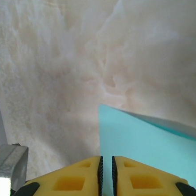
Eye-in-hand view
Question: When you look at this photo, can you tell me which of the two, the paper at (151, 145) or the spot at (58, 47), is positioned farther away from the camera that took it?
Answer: the spot at (58, 47)

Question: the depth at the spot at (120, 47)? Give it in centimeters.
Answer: approximately 13.0 centimeters

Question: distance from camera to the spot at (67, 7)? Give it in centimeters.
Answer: approximately 17.5 centimeters

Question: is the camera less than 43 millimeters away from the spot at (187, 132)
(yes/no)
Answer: no

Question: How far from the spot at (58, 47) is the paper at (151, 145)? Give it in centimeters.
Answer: approximately 15.0 centimeters

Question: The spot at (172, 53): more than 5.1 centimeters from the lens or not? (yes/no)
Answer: yes

